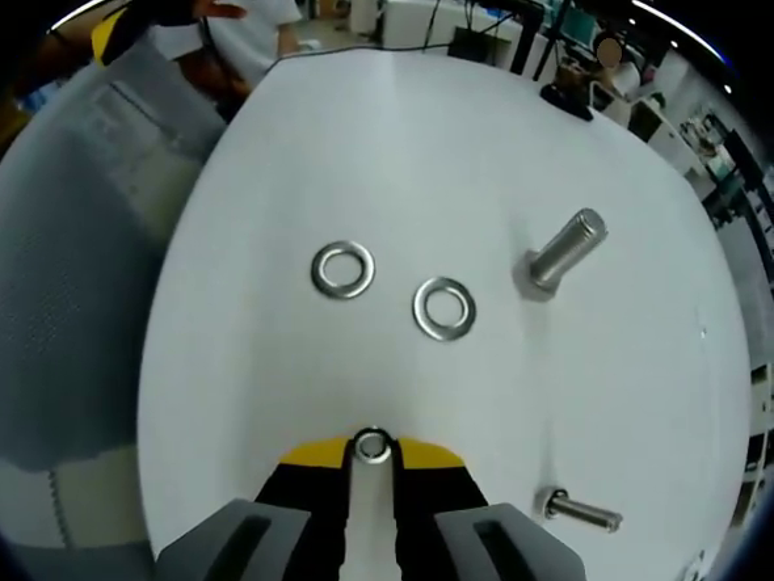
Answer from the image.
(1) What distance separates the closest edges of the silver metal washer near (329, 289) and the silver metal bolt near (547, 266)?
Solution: 8.9 centimetres
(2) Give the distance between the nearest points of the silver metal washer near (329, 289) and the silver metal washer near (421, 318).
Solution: 2.4 centimetres
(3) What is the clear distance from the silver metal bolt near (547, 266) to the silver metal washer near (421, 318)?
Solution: 3.6 centimetres
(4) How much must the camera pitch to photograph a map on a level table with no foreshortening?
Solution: 25°
